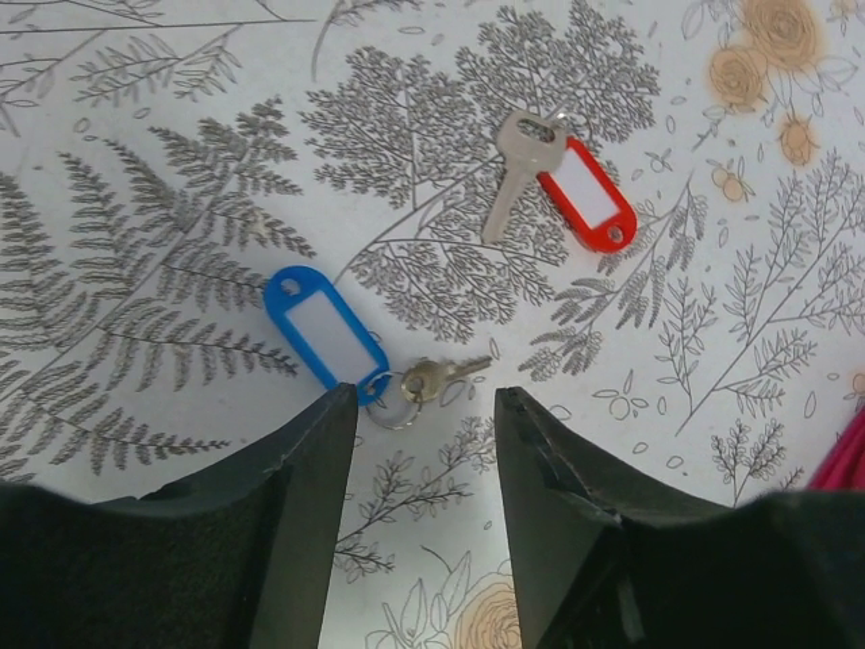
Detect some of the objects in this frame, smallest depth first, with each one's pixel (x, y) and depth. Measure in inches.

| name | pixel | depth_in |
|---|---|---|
| blue key tag | [302, 303] | 6.4 |
| small metal key | [425, 381] | 6.7 |
| small metal key | [525, 157] | 7.4 |
| red key tag | [589, 200] | 7.5 |

